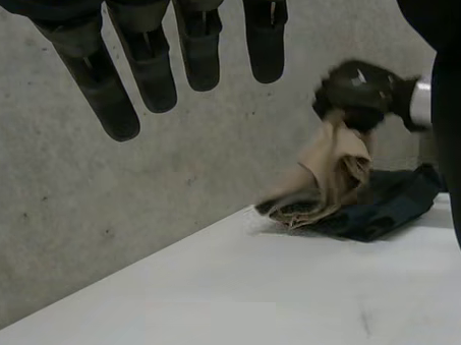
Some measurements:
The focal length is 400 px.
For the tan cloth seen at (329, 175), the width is 0.106 m.
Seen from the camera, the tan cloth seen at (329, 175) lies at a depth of 0.613 m.
